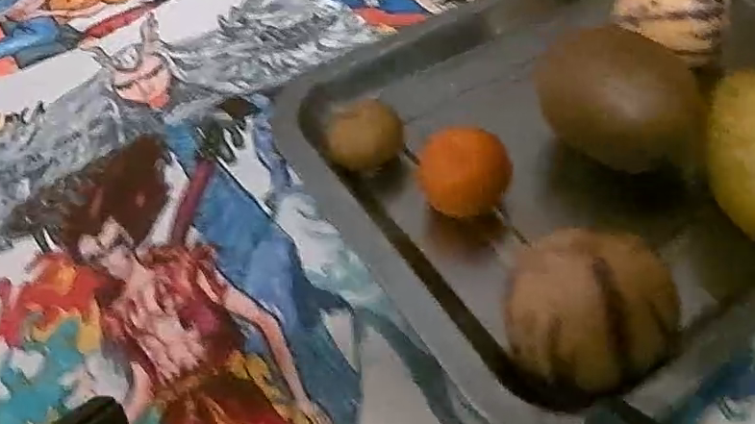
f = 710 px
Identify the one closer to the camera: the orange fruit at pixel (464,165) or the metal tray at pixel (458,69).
orange fruit

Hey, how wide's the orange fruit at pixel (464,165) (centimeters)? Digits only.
3.3

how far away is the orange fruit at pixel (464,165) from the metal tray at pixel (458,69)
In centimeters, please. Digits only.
8.9

